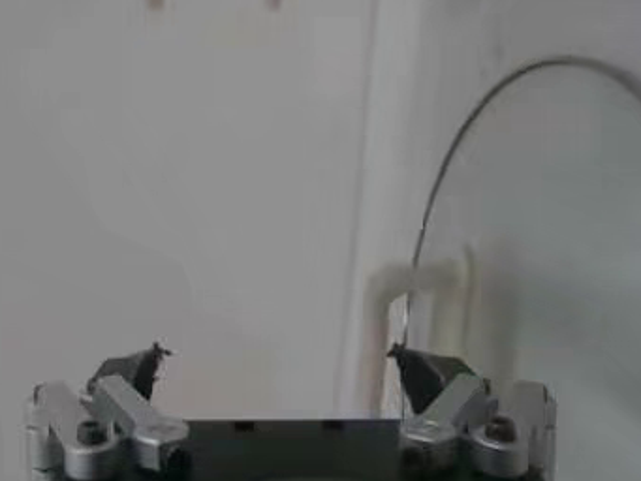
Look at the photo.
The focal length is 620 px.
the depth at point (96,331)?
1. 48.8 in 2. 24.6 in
2
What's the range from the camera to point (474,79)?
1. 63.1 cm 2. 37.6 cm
2
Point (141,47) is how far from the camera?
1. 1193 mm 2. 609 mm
2
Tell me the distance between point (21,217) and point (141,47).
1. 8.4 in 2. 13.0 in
1
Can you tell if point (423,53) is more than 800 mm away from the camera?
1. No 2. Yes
1
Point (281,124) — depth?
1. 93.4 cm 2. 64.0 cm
2
